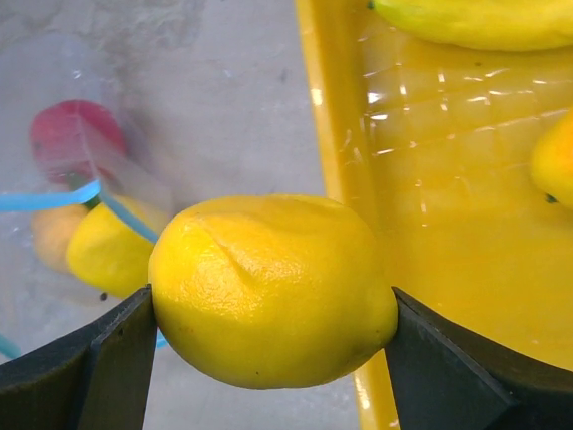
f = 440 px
Please work out how wide the glossy yellow toy lemon at [273, 300] is. Use meters. ~0.070m
Measure how far the yellow tray at [557, 280] and the glossy yellow toy lemon at [273, 300] are from each other. Use meters. ~0.220m
What's the range from the camera to the glossy yellow toy lemon at [273, 300]? Use meters. ~0.113m
